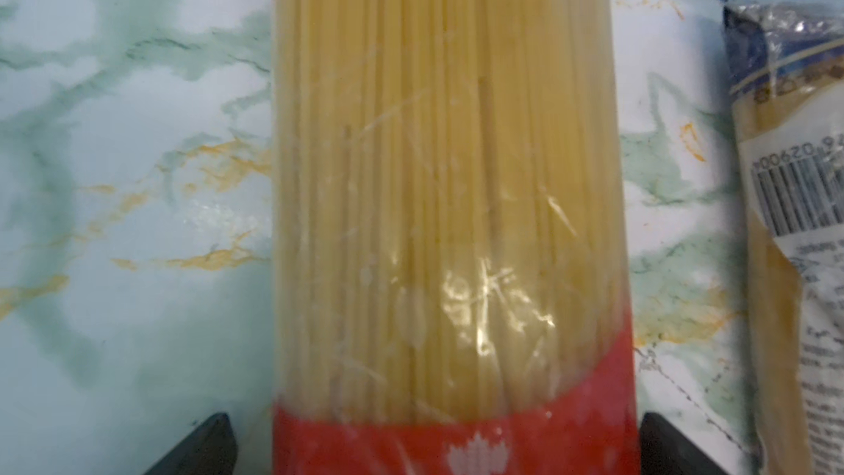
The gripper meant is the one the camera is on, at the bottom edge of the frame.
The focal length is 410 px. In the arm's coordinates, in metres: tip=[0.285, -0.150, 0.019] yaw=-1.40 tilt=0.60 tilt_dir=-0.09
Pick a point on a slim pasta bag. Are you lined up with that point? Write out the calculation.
Slim pasta bag: at (458, 463)
Spot straight below the gripper: (430, 436)
Offset right in the image: about 0.001 m
Offset up in the image: about 0.006 m (measured in the arm's xy plane; from this camera angle, the point appears below the landing spot)
Image right, in the arm's axes = (cos(yaw), sin(yaw)) = (cos(-1.40), sin(-1.40)) = (0.170, -0.985)
Image up, in the arm's axes = (-sin(yaw), cos(yaw)) = (0.985, 0.170)
Move = offset right * image right + offset up * image up = 0.001 * (0.170, -0.985) + 0.006 * (0.985, 0.170) = (0.006, 0.000) m
Goal = tip + move = (0.285, -0.150) + (0.006, 0.000) = (0.291, -0.150) m
Distance to move = sqrt(0.006^2 + 0.000^2) = 0.006 m
Lined up (within 0.02 m)? 0.006 < 0.02, so yes
